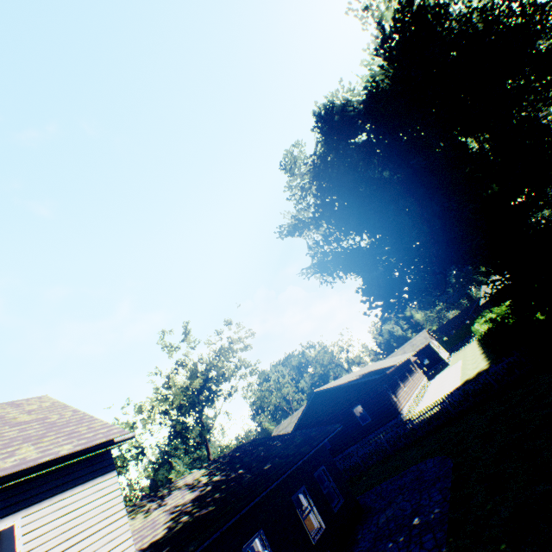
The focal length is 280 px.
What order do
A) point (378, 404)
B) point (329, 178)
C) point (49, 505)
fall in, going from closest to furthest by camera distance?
point (49, 505)
point (378, 404)
point (329, 178)

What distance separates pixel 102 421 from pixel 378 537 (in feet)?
35.2

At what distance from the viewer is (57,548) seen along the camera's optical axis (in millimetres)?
6164

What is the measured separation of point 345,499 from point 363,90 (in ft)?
83.7

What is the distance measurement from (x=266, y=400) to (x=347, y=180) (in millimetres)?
64068

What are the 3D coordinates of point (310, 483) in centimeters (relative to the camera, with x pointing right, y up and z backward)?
(151, -917, -1220)

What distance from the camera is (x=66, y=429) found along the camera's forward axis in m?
8.75

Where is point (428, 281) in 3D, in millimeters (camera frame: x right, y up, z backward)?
(15228, -561, -27609)

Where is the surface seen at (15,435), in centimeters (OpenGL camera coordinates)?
(-780, -477, -827)

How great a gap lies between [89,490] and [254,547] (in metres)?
10.3

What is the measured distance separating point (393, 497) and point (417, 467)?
7.73 ft

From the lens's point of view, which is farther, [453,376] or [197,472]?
[453,376]

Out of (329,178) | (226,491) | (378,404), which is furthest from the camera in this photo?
(329,178)

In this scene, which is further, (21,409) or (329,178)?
(329,178)

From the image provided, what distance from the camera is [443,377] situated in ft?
121

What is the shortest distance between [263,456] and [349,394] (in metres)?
15.1

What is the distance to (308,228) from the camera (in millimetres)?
30812

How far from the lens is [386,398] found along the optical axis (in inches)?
977

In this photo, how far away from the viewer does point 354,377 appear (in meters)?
28.4

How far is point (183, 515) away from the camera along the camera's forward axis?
8938 millimetres

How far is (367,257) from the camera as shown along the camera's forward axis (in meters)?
27.4

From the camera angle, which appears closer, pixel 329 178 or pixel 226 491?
pixel 226 491

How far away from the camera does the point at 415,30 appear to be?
1561 centimetres
